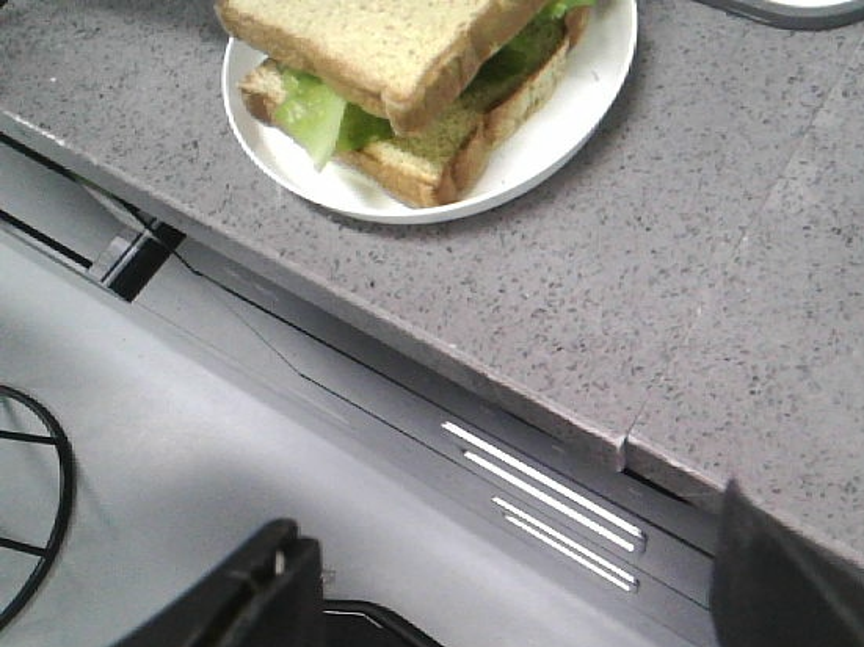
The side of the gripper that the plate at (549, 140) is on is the right.
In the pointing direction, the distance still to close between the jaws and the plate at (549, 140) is 0.24 meters.
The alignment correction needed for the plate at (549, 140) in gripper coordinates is 0.02 meters right and 0.04 meters up.
